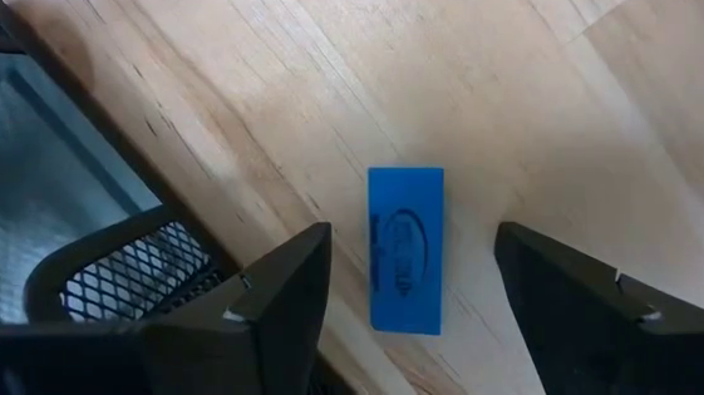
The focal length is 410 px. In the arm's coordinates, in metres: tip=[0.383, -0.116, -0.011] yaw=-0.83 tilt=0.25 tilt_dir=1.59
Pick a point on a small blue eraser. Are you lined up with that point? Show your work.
Small blue eraser: at (405, 251)
Going straight down, the gripper lands at: (424, 243)
Gap right in the picture ≈ -0.004 m
Gap up in the picture ≈ 0.000 m
Picture right, in the arm's axes = (cos(yaw), sin(yaw)) = (cos(-0.83), sin(-0.83)) = (0.675, -0.738)
Picture up, in the arm's axes = (-sin(yaw), cos(yaw)) = (0.738, 0.675)
Move = gap right · picture right + gap up · picture up = -0.004 · (0.675, -0.738) + 0.000 · (0.738, 0.675) = (-0.003, 0.003) m
Target = tip + move = (0.383, -0.116) + (-0.003, 0.003) = (0.380, -0.113) m
Length of the move = √((-0.003)² + 0.003²) = 0.004 m
Lined up (within 0.02 m)? 0.004 < 0.02, so yes
